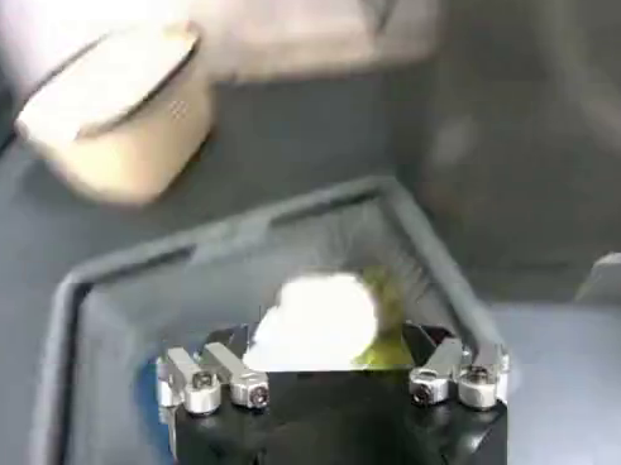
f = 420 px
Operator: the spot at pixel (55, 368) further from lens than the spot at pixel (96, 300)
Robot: No
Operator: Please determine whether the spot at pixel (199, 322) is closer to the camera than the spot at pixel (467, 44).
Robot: No
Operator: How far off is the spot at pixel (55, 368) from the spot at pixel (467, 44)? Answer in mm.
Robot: 506 mm
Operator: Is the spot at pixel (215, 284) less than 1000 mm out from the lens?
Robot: Yes
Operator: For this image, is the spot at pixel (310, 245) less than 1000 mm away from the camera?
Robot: Yes
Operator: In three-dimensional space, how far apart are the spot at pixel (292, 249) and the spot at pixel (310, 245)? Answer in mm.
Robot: 25 mm
